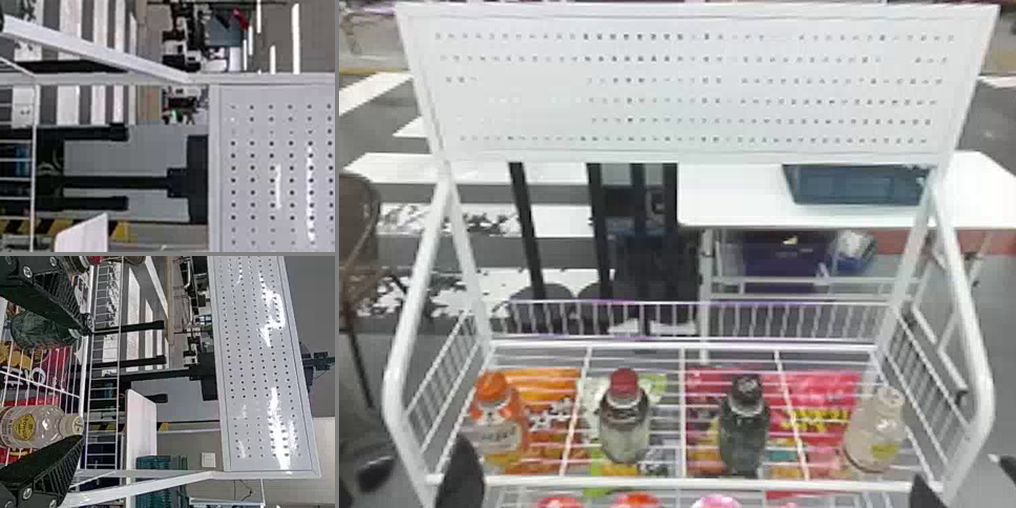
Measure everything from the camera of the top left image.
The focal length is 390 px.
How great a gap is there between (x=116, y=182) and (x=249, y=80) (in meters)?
0.98

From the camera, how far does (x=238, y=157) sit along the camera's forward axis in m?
0.52

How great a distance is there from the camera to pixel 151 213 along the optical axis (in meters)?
2.14

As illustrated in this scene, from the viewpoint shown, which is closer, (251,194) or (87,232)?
(251,194)

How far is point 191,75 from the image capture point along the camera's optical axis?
53.4 centimetres

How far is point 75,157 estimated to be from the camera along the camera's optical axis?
7.412ft

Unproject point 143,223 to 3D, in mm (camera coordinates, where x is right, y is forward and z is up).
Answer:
(-133, 2186, -548)

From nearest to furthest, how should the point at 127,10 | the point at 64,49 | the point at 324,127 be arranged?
the point at 64,49
the point at 324,127
the point at 127,10

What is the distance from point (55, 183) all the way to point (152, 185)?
367 millimetres

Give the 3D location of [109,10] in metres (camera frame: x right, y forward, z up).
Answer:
(-0.697, 4.709, 1.389)

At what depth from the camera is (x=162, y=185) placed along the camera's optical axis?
1.41 meters

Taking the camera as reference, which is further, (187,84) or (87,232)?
(87,232)

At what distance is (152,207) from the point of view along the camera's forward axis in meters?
2.14

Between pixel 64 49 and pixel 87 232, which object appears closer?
pixel 64 49

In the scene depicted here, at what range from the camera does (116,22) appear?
5.10 meters

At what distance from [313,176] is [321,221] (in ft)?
0.19

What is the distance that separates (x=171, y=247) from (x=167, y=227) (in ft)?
0.35

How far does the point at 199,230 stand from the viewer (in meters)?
2.13

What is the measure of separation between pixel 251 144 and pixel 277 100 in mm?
68

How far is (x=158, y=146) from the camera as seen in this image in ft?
7.21

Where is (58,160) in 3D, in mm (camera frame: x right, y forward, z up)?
(-626, 2245, -199)

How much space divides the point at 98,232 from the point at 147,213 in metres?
0.59

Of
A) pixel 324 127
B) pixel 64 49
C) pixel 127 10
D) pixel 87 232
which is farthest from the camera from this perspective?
pixel 127 10
